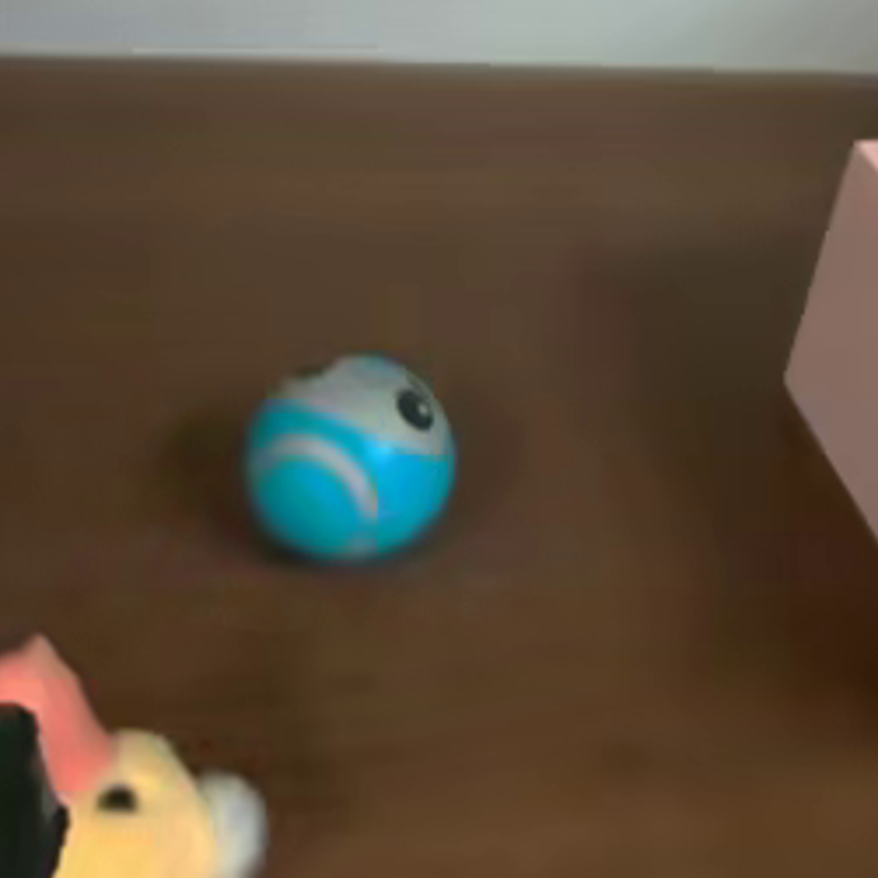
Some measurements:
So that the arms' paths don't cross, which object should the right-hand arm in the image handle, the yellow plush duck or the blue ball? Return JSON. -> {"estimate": "the blue ball"}
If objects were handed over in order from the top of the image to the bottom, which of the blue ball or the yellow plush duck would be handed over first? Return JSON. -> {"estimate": "the blue ball"}
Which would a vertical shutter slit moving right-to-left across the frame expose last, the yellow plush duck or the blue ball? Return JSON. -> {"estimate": "the yellow plush duck"}
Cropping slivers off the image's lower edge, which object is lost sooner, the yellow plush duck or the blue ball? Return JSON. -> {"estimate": "the yellow plush duck"}
